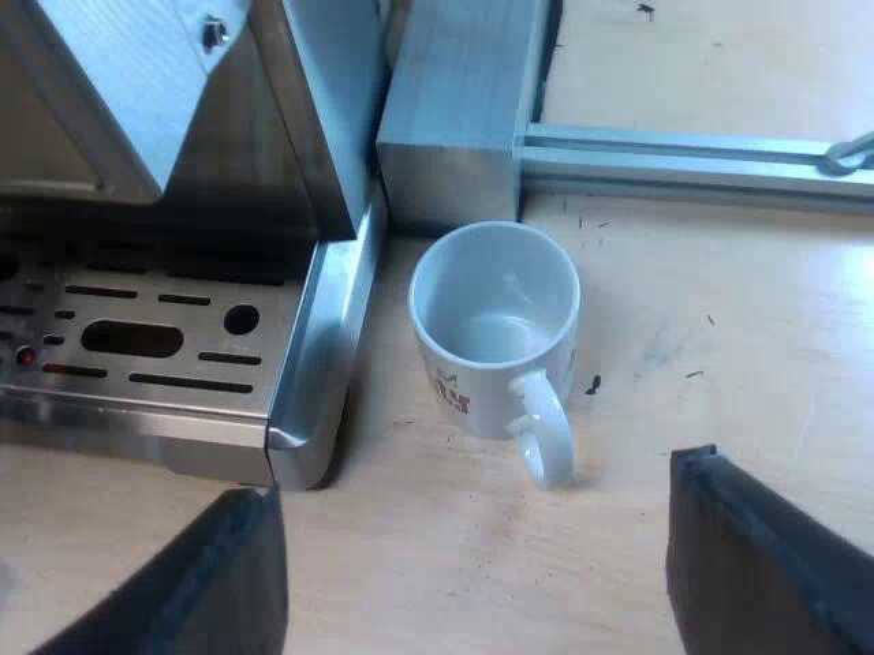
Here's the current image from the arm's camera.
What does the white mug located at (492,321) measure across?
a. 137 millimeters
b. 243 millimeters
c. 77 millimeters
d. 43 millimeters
c.
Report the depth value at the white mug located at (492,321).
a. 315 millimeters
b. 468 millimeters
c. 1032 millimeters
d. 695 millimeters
b.
